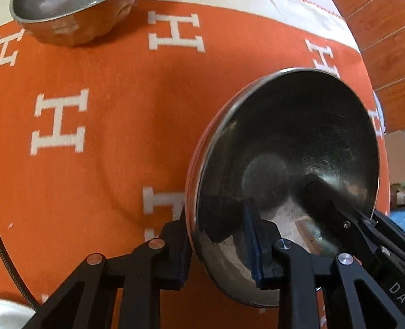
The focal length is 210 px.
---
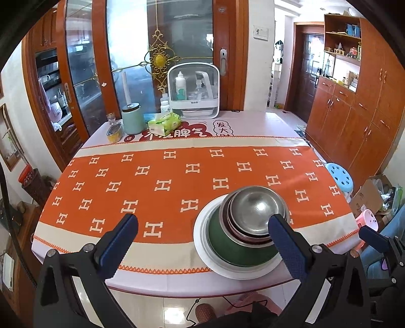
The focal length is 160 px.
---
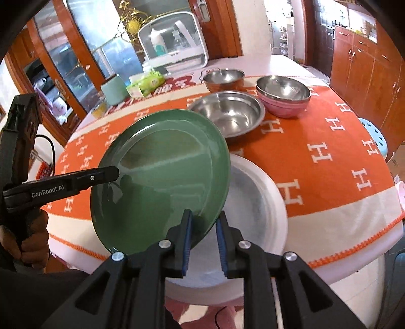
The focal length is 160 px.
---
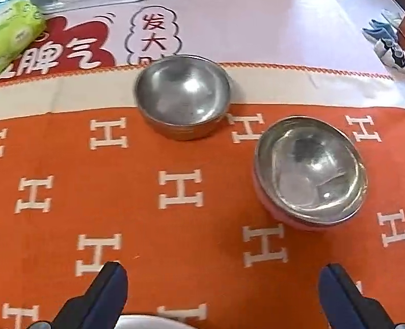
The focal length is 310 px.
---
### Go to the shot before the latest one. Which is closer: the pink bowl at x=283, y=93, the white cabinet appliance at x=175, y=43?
the pink bowl

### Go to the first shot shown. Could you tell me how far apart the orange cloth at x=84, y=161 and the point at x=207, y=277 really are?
about 11.2 cm

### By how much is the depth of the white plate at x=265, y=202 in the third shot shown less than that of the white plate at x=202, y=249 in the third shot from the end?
10.5 cm

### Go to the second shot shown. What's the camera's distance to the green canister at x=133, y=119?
about 63.4 cm

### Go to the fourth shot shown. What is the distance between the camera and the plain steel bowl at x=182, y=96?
about 36.3 cm

